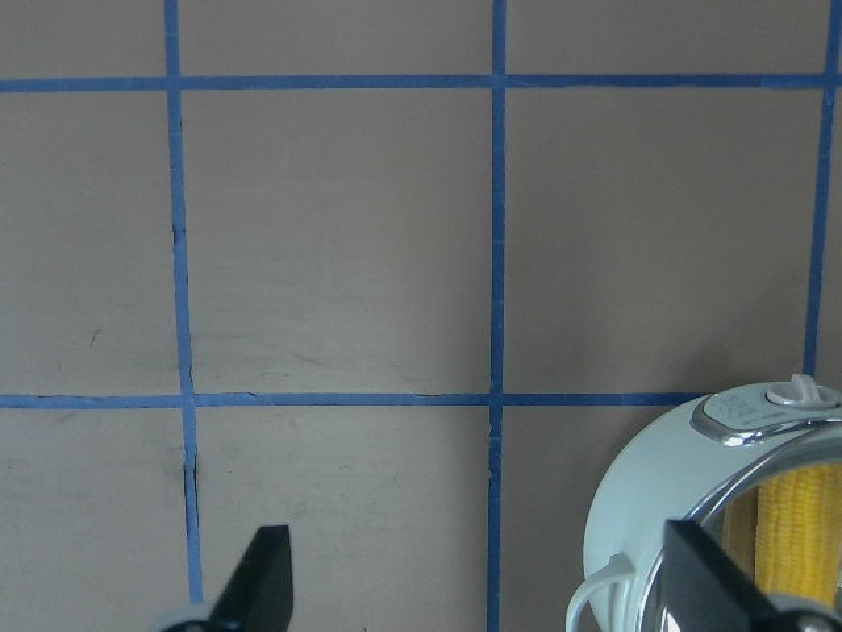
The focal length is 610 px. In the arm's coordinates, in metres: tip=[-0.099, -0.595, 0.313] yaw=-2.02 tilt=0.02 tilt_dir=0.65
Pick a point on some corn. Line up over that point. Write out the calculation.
Corn: at (799, 503)
Going straight down, the gripper lands at: (448, 354)
Gap right in the image ≈ 0.220 m
Gap up in the image ≈ -0.083 m
Image right, in the arm's axes = (cos(yaw), sin(yaw)) = (cos(-2.02), sin(-2.02)) = (-0.434, -0.901)
Image up, in the arm's axes = (-sin(yaw), cos(yaw)) = (0.901, -0.434)
Move = gap right × image right + gap up × image up = 0.220 × (-0.434, -0.901) + (-0.083) × (0.901, -0.434) = (-0.170, -0.162) m
Target = tip + move = (-0.099, -0.595) + (-0.170, -0.162) = (-0.269, -0.757) m
Distance to move = √((-0.170)² + (-0.162)²) = 0.235 m
Lined up before moving (within 0.02 m)? 0.235 ≥ 0.02, so no
